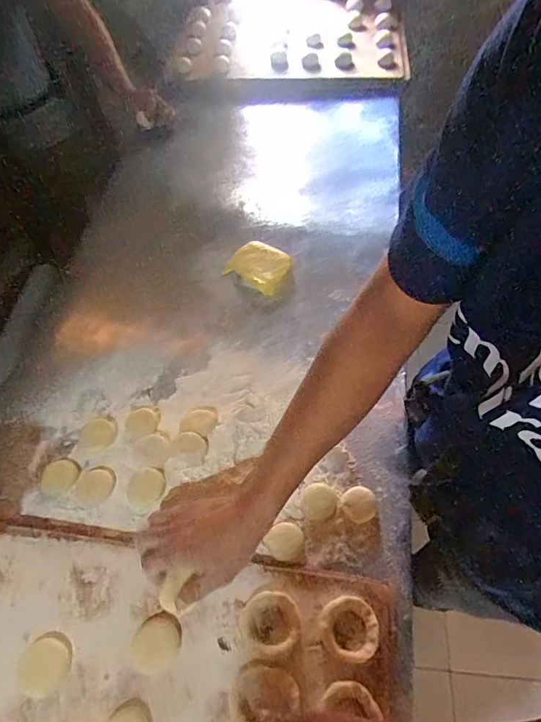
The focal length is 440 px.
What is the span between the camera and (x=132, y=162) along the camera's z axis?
1021 mm

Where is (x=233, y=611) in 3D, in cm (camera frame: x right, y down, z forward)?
(-4.3, 29.0, 51.3)

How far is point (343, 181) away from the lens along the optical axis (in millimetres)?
961

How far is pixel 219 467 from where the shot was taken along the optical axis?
61.5 centimetres

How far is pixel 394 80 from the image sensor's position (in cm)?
122.3

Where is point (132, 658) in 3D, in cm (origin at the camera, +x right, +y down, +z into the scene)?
(-15.3, 32.8, 49.1)

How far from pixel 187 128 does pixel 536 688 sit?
5.561 ft

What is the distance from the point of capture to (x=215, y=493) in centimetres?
54.8

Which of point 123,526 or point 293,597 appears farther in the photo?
point 123,526

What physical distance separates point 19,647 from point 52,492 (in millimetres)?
182

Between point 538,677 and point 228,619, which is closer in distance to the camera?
point 228,619

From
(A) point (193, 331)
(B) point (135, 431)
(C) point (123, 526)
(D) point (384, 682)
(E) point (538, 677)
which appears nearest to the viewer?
(D) point (384, 682)

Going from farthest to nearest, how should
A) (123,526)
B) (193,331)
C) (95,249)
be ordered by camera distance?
(95,249) → (193,331) → (123,526)

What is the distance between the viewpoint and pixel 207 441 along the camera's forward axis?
2.069ft

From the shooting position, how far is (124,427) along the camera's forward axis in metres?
0.657

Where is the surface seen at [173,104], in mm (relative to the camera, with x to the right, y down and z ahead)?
(-219, -581, 1014)

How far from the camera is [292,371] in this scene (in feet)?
2.309

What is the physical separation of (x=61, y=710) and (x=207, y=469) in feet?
0.964

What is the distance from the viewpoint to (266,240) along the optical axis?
848 mm

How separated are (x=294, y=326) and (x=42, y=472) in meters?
0.441

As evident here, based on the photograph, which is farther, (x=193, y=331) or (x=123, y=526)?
(x=193, y=331)

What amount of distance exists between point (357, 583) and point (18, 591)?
1.323 ft

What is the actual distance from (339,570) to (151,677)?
0.782 feet
